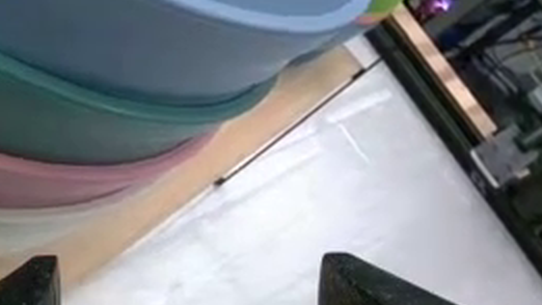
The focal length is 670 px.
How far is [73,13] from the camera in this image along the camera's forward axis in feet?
0.27

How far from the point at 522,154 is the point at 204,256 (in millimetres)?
565

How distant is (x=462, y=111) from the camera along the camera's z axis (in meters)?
0.91

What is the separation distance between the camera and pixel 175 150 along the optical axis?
0.12 m

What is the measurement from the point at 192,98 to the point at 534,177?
0.78 meters

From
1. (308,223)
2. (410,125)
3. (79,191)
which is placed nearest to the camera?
(79,191)

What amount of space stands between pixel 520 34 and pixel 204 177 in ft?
9.14

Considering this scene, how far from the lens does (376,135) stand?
740 mm

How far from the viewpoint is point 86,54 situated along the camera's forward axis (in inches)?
3.51

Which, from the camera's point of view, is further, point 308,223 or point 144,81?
point 308,223

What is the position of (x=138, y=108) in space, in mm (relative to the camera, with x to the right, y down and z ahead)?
(-21, -7, 102)

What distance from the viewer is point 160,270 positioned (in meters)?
0.43

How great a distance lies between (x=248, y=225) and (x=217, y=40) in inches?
16.94

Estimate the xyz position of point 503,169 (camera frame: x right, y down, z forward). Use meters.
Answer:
(0.264, 0.020, 0.858)

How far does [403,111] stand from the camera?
2.702ft

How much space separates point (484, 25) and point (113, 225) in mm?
2768

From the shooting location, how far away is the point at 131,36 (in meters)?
0.09

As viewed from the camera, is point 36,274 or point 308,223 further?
point 308,223

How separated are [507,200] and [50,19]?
803 millimetres

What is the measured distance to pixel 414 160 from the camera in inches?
30.30

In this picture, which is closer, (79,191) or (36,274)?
(36,274)

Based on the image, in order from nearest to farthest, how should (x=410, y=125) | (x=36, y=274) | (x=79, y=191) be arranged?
(x=36, y=274) < (x=79, y=191) < (x=410, y=125)

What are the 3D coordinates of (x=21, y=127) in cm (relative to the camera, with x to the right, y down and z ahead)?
(-3.7, -0.4, 9.5)
